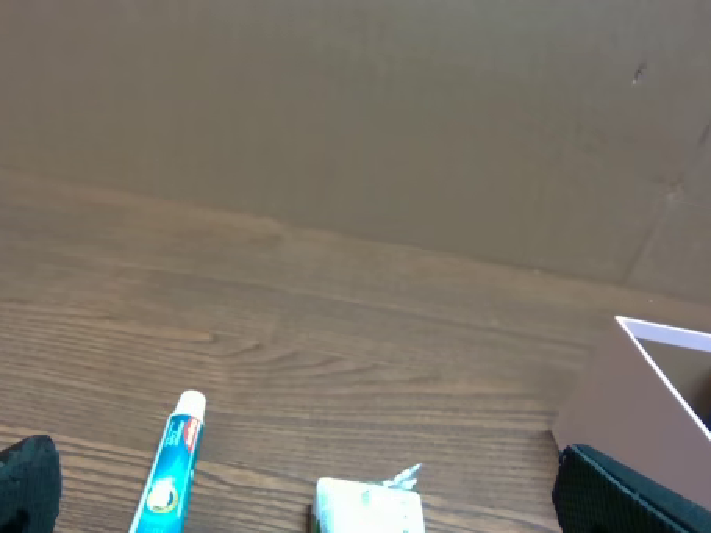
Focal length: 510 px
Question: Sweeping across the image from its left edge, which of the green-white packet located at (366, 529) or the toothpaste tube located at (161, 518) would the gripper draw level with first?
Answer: the toothpaste tube

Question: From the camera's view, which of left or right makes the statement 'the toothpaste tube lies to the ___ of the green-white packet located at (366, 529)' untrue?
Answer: right

